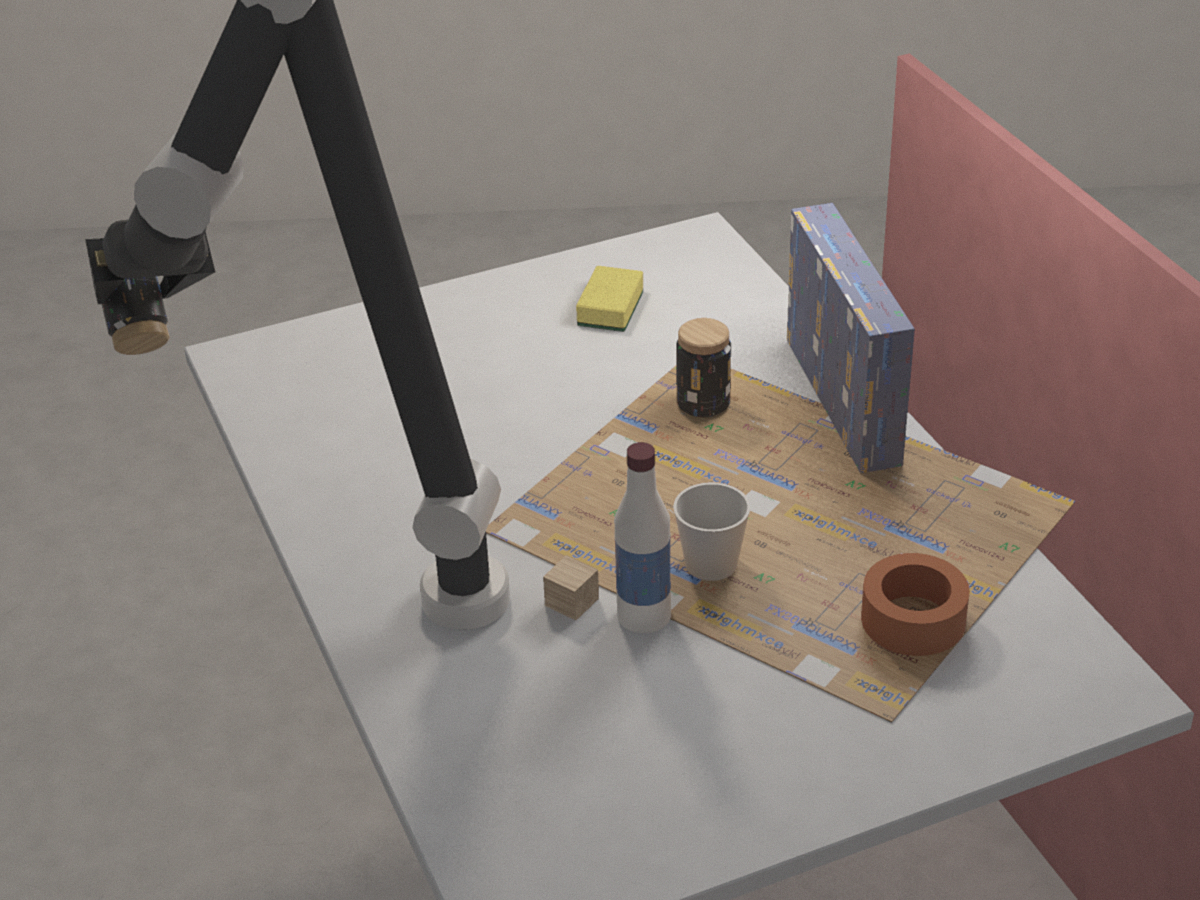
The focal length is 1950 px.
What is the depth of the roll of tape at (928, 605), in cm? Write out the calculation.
Real size ≈ 11.3 cm
Endpoints: (862, 600), (967, 608)
Apparent size = √((967 − 862)² + (608 − 600)²) = 105 px
Depth = focal length × real size / apparent size = 1950 × 11.3 / 105 = 209.9 cm
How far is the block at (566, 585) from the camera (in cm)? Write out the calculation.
Real size ≈ 6.5 cm
Endpoints: (545, 575), (596, 599)
Apparent size = √((596 − 545)² + (599 − 575)²) = 56 px
Depth = focal length × real size / apparent size = 1950 × 6.5 / 56 = 226.3 cm
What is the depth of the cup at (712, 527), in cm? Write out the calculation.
Real size ≈ 11.1 cm
Endpoints: (712, 483), (712, 580)
Apparent size = 580 − 483 = 97 px
Depth = focal length × real size / apparent size = 1950 × 11.1 / 97 = 223.1 cm
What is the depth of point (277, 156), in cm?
460.0
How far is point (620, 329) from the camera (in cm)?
261.3
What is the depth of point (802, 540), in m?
2.263
